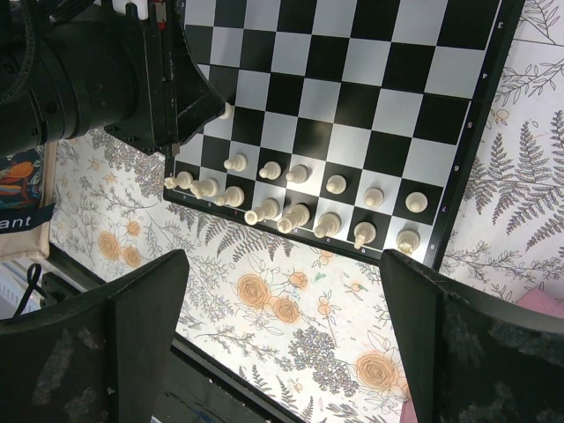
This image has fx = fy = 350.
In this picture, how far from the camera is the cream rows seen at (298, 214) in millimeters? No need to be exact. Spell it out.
Three hundred two millimetres
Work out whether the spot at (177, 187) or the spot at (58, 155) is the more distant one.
The spot at (58, 155)
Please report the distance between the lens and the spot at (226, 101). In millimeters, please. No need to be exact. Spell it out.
Three hundred eighteen millimetres
